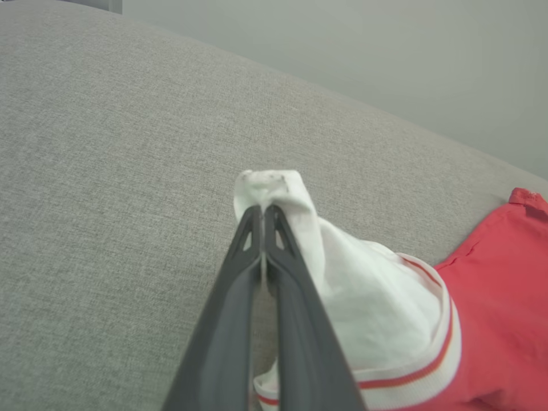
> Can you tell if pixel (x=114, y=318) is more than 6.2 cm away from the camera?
yep
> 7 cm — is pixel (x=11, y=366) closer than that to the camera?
nope
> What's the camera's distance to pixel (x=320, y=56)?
57.4 cm
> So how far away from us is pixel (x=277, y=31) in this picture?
54.5 cm
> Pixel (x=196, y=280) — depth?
15.0 cm
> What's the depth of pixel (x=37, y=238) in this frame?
13.2 cm
